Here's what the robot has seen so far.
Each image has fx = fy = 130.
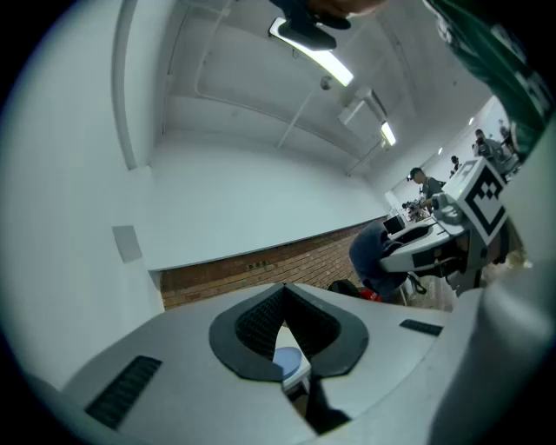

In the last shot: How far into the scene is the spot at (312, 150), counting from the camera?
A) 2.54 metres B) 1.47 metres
A
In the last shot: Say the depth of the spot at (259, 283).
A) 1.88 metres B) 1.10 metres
B
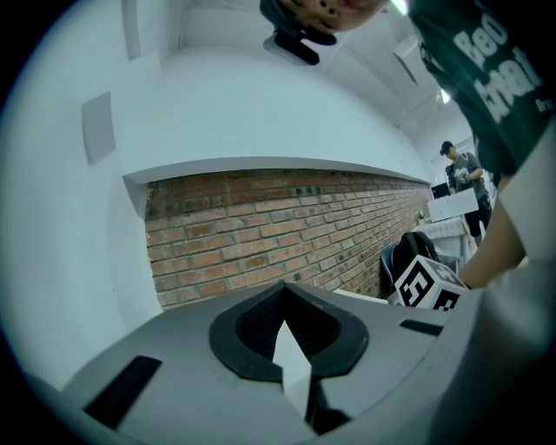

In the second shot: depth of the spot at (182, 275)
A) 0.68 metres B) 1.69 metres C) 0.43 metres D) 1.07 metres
C
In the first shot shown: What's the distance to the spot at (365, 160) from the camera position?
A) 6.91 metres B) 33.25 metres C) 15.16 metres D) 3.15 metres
D
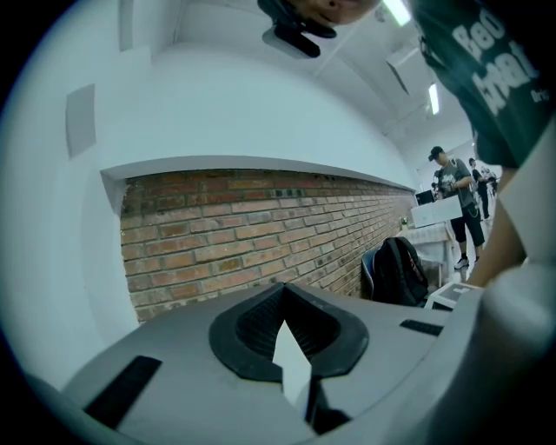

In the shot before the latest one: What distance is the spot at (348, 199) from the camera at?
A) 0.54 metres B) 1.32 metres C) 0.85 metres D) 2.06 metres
C
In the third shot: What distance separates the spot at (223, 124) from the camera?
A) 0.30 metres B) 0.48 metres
B
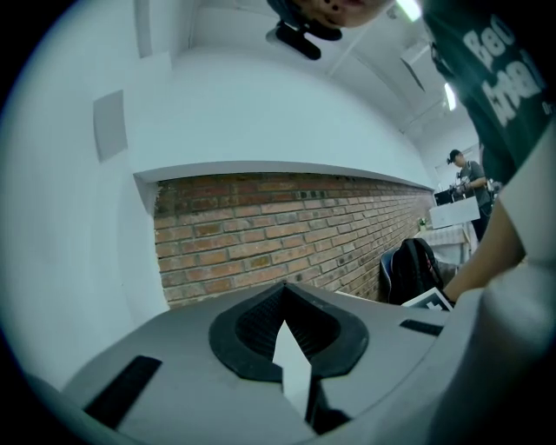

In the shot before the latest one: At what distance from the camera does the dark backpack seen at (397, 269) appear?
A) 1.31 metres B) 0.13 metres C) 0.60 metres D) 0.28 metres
C
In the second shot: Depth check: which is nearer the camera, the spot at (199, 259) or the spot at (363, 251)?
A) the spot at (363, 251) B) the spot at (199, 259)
B
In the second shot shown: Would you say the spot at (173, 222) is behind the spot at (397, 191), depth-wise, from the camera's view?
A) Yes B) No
B
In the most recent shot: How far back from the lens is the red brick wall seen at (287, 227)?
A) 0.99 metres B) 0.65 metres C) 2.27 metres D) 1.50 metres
B
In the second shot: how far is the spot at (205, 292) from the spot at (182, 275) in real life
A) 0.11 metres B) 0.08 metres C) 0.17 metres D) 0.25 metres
A
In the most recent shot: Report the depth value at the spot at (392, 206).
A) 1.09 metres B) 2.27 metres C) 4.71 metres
A
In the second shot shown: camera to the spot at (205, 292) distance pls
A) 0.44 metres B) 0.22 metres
A
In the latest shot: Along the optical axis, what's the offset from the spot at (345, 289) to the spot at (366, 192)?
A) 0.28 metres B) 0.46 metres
A
